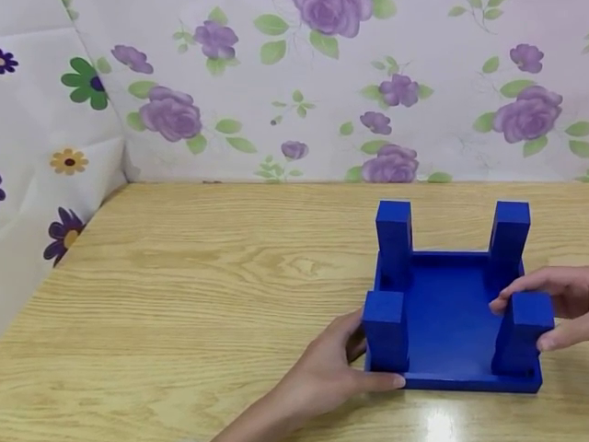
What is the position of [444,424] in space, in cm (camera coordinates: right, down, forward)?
(13.5, 20.6, 39.2)

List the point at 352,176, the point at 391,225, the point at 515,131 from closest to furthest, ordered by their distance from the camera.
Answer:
the point at 391,225 < the point at 515,131 < the point at 352,176

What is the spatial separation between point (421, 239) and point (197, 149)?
0.340 m

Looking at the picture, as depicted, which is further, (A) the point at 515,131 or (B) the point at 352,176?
(B) the point at 352,176

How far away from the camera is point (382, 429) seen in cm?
40.4

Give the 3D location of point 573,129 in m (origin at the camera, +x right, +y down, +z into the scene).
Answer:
(0.357, -0.132, 0.522)

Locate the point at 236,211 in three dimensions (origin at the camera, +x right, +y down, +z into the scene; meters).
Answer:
(-0.076, -0.015, 0.661)

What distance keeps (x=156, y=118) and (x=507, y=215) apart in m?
0.462

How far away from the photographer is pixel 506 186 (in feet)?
1.937

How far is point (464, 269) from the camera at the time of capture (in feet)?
1.623

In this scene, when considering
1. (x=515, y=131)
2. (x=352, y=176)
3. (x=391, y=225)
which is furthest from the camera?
(x=352, y=176)

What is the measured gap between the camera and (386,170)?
63.0 centimetres

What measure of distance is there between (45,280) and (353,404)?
0.415 meters

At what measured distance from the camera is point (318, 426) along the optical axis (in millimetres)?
420

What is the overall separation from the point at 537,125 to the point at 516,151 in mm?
48

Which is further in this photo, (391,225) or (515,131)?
(515,131)

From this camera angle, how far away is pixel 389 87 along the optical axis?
53.7cm

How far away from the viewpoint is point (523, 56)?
0.471 m

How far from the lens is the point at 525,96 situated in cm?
50.9

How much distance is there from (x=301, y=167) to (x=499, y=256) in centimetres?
32.5

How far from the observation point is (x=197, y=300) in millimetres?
561

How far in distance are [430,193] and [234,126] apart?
277 mm
